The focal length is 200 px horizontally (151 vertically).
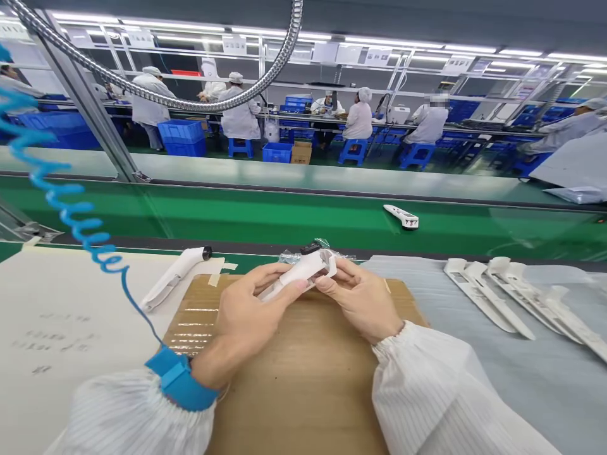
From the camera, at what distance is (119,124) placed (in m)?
3.70

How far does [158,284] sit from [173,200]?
1.949 feet

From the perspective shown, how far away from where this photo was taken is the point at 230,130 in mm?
2875

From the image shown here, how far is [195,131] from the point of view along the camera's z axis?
2853 mm

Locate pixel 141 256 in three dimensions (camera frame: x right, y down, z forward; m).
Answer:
(-0.297, 0.071, 0.335)

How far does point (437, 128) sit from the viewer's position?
3.14 m

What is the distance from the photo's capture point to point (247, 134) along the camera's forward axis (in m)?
2.94

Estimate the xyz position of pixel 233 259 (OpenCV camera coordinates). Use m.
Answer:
(-0.133, 0.082, 0.367)

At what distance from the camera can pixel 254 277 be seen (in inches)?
9.25

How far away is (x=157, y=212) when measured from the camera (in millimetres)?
759

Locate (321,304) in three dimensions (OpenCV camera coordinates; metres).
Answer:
(0.027, 0.155, 0.306)

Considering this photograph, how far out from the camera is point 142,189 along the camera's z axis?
0.66m

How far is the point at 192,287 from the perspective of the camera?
0.30m
